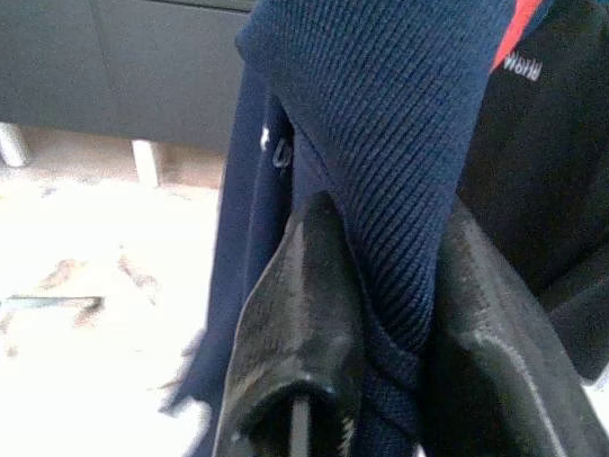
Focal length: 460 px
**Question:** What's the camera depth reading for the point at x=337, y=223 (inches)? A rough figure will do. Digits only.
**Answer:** 3

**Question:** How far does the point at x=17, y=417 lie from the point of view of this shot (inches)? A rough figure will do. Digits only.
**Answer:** 32

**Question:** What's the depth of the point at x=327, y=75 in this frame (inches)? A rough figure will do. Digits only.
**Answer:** 3

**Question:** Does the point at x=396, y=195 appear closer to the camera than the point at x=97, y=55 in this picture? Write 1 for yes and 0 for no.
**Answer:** 1

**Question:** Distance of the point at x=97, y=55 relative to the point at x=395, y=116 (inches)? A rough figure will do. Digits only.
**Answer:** 40

